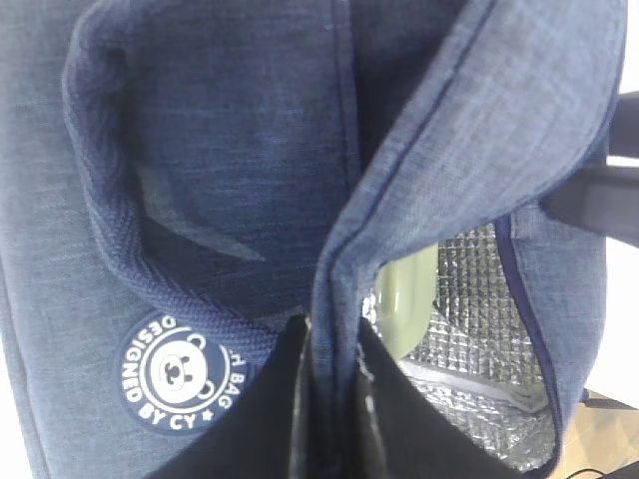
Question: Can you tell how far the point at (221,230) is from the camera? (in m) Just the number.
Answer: 0.139

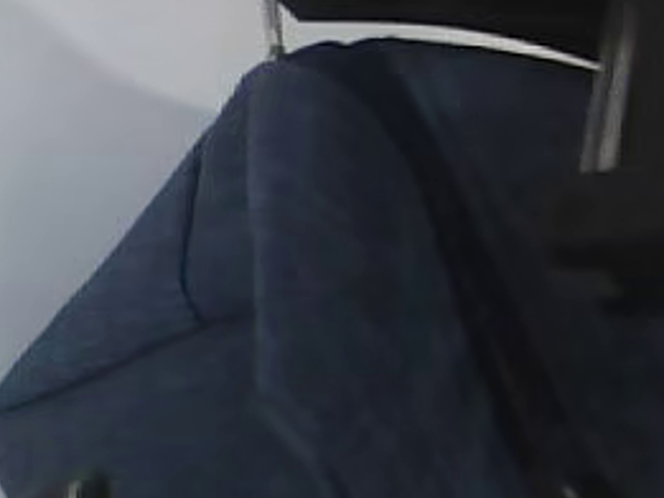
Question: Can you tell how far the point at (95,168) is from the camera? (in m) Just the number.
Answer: 0.329

